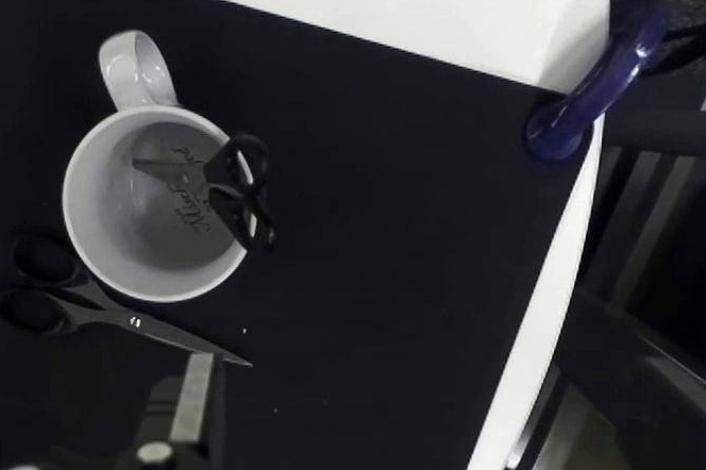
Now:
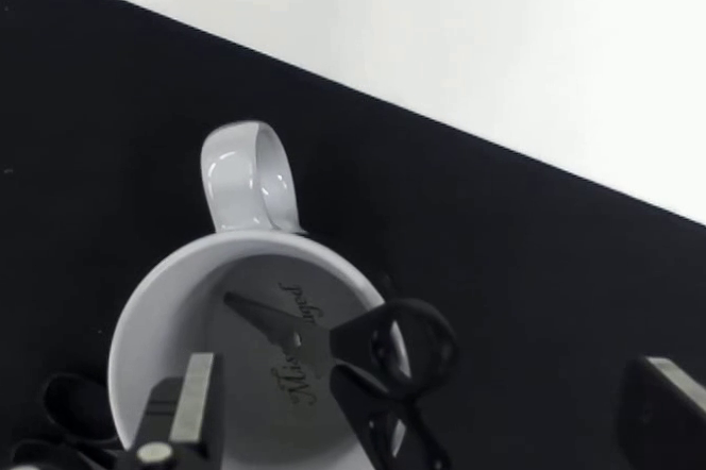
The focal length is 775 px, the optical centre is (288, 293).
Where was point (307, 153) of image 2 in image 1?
[175, 47]
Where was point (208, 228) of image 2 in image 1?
[112, 108]
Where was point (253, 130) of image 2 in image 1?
[132, 37]
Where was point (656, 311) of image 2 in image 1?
[430, 129]
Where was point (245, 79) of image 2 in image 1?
out of view
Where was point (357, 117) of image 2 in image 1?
[208, 16]
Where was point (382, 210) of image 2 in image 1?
[236, 83]
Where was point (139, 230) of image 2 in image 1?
[60, 123]
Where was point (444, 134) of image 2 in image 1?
[272, 21]
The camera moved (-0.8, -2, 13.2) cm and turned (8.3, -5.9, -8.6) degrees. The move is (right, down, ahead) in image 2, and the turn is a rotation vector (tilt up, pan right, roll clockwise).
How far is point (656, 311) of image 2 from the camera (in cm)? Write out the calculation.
Match in image 1: (430, 129)
Lens distortion: small
With the camera's turn undone = (430, 129) rotated by (-8.3, 5.9, 8.6) degrees = (526, 270)
Disparity in x = 526 − 656 = -130 px
Pixels from centre = 526 − 288 = 238 px
Depth = (focal length × move right − pixels from centre × move ahead) / disparity = (775 × (-0.8) − 238 × 13.2) / (-130) = (-620 − 3141.6) / (-130) = -3761.6 / (-130) = 28.9 cm
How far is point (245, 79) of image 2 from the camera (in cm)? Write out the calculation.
Match in image 1: out of view, so can't triangulate
Depth ≈ 32.3 cm
